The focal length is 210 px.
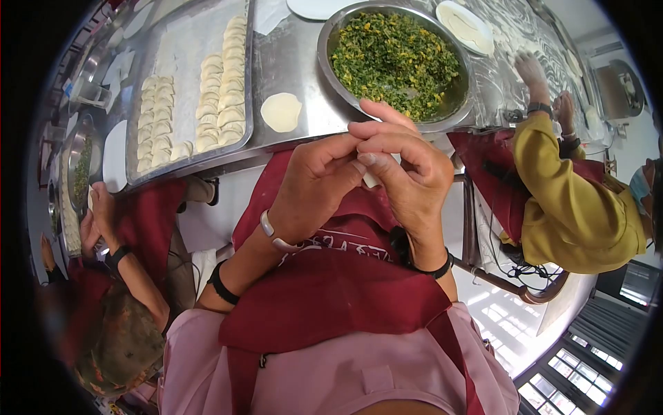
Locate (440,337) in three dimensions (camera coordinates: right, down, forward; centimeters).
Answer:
(9.2, 12.7, 16.6)

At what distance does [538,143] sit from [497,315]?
464.1cm

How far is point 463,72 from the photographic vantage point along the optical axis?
30.7cm

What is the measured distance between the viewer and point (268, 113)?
1.104 feet

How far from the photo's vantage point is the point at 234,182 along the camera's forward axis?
92.2 centimetres

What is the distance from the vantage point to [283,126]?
34.1 centimetres

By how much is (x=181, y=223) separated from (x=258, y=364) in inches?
44.67

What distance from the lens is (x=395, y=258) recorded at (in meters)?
0.323

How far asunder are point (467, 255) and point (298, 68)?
29.05 inches

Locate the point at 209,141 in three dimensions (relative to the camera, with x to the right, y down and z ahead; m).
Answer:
(-0.251, -0.122, 0.319)

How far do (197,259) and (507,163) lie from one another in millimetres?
931

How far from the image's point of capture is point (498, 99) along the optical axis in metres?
0.388

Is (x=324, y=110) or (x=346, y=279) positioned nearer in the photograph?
(x=346, y=279)

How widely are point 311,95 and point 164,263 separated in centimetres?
54.1

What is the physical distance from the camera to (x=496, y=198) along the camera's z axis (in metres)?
0.481

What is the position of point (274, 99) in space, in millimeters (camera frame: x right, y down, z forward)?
(-130, -196, 334)

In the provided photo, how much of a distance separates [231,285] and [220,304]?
4.2 centimetres

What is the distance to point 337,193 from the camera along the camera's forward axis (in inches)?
7.30

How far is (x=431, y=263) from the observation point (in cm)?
24.5
